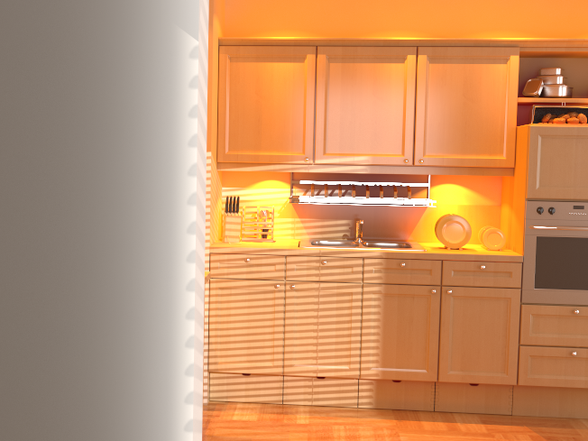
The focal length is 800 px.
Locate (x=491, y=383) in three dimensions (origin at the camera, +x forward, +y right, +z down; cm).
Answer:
(472, 113, 94)

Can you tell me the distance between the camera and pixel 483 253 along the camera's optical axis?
15.4ft

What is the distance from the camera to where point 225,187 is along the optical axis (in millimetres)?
5277

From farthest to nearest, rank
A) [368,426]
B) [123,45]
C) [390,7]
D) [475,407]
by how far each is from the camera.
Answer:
1. [390,7]
2. [475,407]
3. [368,426]
4. [123,45]

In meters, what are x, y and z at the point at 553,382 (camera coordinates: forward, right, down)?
(4.71, 1.48, 0.93)

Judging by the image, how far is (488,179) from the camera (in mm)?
5228

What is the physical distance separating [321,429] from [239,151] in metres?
1.72

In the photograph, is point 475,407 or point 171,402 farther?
point 475,407

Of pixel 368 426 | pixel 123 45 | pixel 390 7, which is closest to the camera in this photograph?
pixel 123 45

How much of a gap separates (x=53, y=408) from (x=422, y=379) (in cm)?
380

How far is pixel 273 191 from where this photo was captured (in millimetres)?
5268

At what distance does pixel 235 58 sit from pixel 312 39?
0.48 metres

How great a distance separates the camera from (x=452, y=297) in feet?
15.4

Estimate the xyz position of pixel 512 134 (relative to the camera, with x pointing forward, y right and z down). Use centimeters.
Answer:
(487, 130, -51)

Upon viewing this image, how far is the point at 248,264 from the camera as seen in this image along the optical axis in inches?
186

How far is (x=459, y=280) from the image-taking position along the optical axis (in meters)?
4.68

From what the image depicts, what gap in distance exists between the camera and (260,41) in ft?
16.0

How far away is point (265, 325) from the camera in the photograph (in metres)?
4.74

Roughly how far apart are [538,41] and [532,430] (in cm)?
224

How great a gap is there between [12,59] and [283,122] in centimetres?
383

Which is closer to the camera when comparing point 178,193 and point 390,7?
point 178,193

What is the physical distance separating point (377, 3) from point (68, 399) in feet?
14.5

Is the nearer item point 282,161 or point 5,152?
point 5,152
